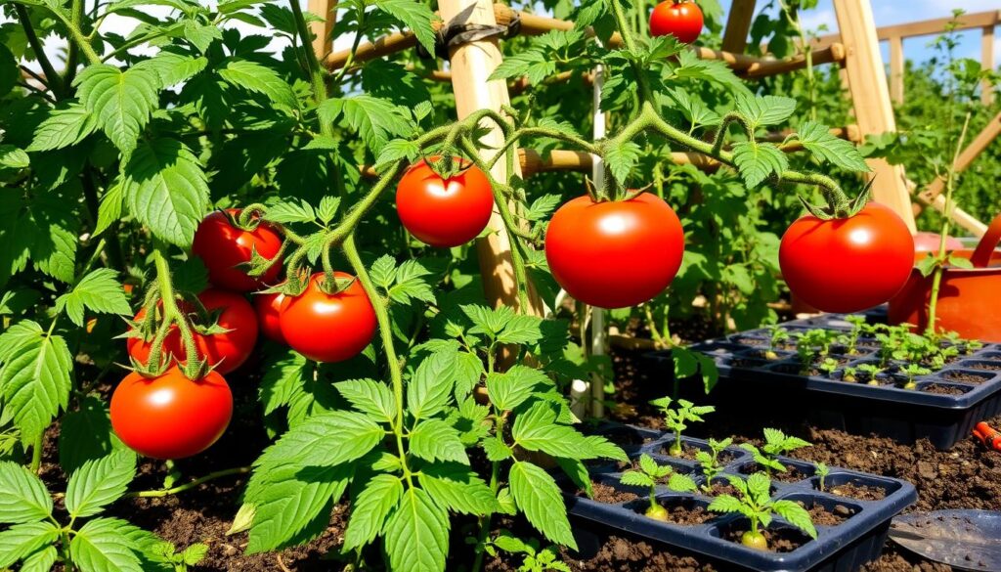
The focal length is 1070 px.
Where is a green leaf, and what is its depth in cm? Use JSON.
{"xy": [322, 443], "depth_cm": 62.1}
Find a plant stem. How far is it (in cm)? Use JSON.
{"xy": [385, 343], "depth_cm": 67.4}
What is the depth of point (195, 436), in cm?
67.6
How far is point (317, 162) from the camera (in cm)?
86.0
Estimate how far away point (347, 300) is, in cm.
68.4
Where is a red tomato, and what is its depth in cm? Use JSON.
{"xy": [615, 249], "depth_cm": 62.0}
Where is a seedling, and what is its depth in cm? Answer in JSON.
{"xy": [761, 508], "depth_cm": 74.8}
